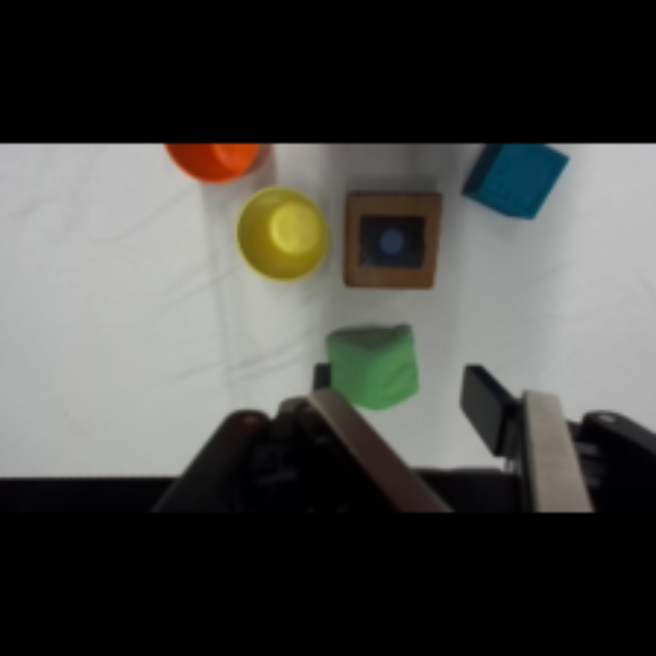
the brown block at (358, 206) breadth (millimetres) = 85
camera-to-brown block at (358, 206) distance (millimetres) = 324
